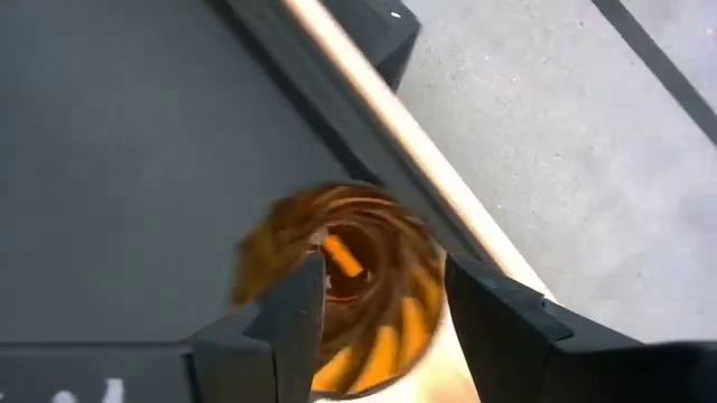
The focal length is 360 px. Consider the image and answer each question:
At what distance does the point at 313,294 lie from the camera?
0.276ft

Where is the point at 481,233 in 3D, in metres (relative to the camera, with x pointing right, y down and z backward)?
(0.087, 0.021, -0.255)

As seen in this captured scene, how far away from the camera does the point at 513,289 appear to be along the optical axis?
77 mm

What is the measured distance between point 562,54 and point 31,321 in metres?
1.28

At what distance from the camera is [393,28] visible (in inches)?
25.16

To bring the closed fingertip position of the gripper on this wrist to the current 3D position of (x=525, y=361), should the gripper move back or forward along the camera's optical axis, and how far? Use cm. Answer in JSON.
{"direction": "back", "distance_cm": 4.6}

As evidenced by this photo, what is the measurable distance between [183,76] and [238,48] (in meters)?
0.05

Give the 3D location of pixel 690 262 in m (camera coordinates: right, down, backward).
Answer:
(0.967, 0.172, -1.038)

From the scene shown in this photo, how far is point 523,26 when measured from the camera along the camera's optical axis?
1.07 metres

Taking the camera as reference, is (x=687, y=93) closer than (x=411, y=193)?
No

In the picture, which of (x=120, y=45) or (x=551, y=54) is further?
(x=551, y=54)

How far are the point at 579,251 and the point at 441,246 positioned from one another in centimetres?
96.5

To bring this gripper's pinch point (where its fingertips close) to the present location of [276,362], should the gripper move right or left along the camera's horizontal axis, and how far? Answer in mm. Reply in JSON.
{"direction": "left", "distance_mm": 24}

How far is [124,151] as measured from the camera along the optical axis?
272 millimetres

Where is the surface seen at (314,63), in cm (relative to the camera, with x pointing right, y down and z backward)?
(-3.2, -10.2, -26.2)

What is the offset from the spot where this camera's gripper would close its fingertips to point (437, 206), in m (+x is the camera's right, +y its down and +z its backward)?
(0.046, -0.016, -0.147)

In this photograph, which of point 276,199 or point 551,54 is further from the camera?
point 551,54

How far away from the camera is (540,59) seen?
3.479 ft

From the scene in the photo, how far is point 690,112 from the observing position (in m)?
1.06

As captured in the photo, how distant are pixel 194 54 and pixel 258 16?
2.32 inches

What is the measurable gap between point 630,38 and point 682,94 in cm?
22.8

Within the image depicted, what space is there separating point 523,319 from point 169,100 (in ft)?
0.95

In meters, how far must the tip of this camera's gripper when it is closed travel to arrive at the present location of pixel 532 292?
0.04

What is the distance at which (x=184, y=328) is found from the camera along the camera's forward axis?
0.865 ft

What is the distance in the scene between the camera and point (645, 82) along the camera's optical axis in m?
1.06
